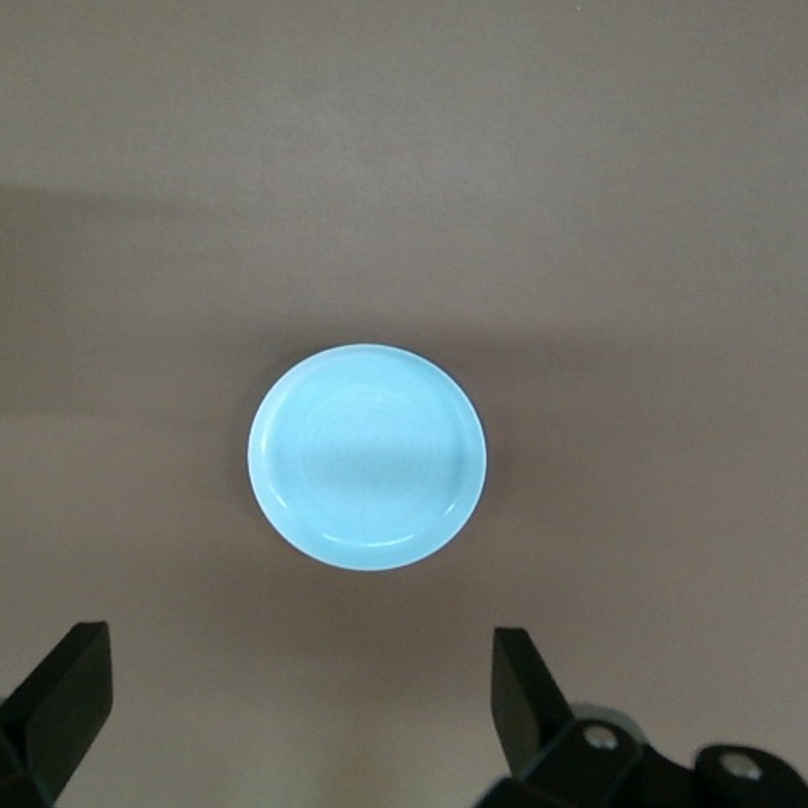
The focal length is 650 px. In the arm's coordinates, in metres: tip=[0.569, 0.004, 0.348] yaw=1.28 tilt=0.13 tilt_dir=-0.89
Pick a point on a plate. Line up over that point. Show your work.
Plate: pixel (367, 438)
Spot straight below the gripper: (364, 385)
Offset right in the picture ≈ 0.002 m
Offset up in the picture ≈ -0.043 m
Picture right, in the arm's axes = (cos(yaw), sin(yaw)) = (cos(1.28), sin(1.28)) = (0.287, 0.958)
Picture up, in the arm's axes = (-sin(yaw), cos(yaw)) = (-0.958, 0.287)
Move = offset right × picture right + offset up × picture up = 0.002 × (0.287, 0.958) + (-0.043) × (-0.958, 0.287) = (0.042, -0.010) m
Target = tip + move = (0.569, 0.004) + (0.042, -0.010) = (0.611, -0.006) m
Distance to move = √(0.042² + (-0.010)²) = 0.043 m
Lined up before moving (within 0.02 m)? 0.043 ≥ 0.02, so no
